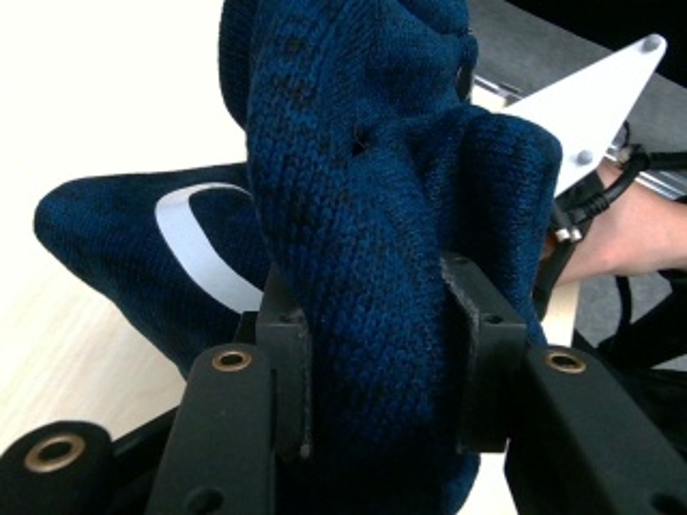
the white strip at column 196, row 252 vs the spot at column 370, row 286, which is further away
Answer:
the white strip at column 196, row 252
